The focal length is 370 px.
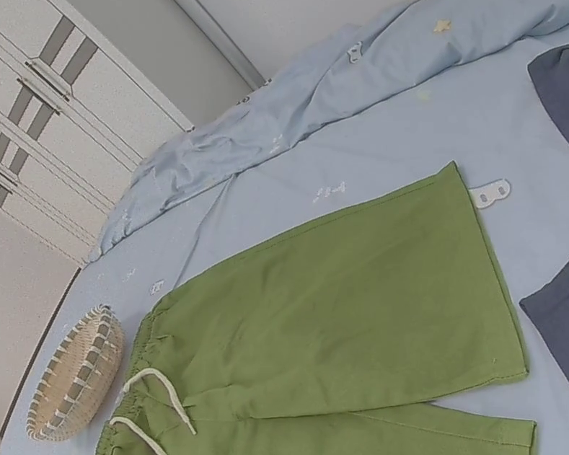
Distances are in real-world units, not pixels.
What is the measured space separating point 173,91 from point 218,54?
0.42 metres

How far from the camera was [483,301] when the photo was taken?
10.42 inches

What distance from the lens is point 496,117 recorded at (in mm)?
431

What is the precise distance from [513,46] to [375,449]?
2.049ft

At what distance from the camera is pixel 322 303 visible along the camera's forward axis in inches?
14.28

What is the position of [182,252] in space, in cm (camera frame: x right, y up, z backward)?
(-20.4, -4.3, -75.2)

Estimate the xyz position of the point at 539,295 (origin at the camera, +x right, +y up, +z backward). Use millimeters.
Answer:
(189, -39, -239)

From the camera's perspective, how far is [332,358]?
0.29 metres

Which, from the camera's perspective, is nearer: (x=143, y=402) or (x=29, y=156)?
(x=143, y=402)

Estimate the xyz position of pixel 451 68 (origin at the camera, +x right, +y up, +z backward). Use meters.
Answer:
(0.267, 0.282, -0.604)

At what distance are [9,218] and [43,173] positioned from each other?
63.3 centimetres

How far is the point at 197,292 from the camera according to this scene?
53.9cm

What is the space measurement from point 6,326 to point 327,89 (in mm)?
3370

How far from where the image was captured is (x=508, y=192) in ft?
1.10

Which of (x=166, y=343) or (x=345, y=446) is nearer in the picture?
(x=345, y=446)

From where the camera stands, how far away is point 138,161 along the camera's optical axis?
1696mm

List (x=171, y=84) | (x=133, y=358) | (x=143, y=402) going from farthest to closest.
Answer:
1. (x=171, y=84)
2. (x=133, y=358)
3. (x=143, y=402)

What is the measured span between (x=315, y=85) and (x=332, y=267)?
1.586 ft

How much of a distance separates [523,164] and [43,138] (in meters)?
1.94

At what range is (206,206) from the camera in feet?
2.75

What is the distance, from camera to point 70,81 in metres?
1.44

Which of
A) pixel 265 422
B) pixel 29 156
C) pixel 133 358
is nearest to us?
pixel 265 422

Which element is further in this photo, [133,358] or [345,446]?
[133,358]
